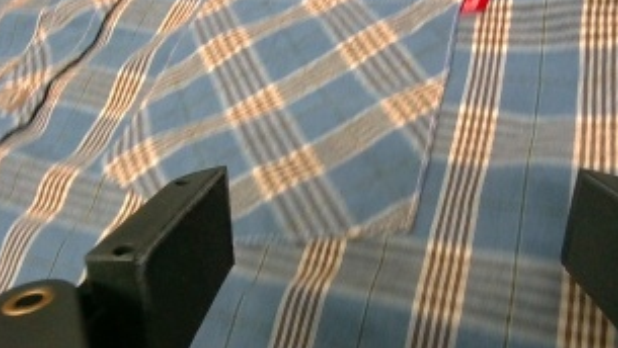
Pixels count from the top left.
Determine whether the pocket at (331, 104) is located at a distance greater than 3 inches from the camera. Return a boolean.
true
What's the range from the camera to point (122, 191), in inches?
6.0
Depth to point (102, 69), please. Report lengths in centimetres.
19.0
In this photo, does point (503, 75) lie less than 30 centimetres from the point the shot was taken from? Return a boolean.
true
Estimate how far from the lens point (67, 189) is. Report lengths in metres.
0.159
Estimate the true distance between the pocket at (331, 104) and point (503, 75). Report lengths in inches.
2.2
